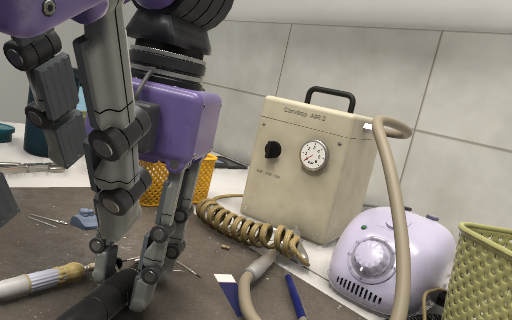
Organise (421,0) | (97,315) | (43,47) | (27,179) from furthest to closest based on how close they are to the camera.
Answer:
(421,0) > (27,179) > (97,315) > (43,47)

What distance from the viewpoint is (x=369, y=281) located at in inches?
17.67

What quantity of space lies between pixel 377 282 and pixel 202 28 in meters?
0.316

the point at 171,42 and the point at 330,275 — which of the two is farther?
the point at 330,275

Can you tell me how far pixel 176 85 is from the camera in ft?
1.046

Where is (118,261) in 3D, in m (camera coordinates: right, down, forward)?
(-0.137, 0.101, 0.410)

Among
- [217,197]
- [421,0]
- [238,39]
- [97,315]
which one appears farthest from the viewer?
[238,39]

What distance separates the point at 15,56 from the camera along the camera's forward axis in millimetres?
188

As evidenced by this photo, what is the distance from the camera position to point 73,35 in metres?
1.939

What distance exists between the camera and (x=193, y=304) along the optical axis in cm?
38.3

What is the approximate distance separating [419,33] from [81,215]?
28.24 inches

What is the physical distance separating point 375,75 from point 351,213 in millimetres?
356

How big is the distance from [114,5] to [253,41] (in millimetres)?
1092

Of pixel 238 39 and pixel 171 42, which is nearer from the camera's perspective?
pixel 171 42

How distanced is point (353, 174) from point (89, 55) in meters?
0.562

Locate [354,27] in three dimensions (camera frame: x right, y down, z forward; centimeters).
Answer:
(22.6, -30.4, 94.5)

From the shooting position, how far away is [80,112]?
229mm

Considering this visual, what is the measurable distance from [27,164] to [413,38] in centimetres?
76.2

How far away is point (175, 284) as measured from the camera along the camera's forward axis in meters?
0.413

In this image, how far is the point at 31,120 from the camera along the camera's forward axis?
217 millimetres

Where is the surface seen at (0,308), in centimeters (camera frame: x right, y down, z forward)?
(-19.7, 11.4, 31.7)

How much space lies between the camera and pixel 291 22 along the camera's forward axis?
109.0 centimetres

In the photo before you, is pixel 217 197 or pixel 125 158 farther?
pixel 217 197
